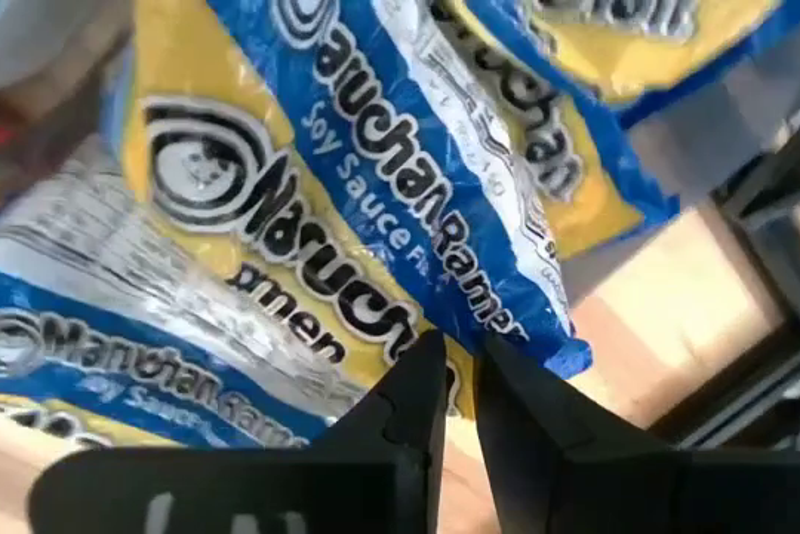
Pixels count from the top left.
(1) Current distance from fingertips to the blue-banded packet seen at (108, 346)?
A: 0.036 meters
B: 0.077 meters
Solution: B: 0.077 meters
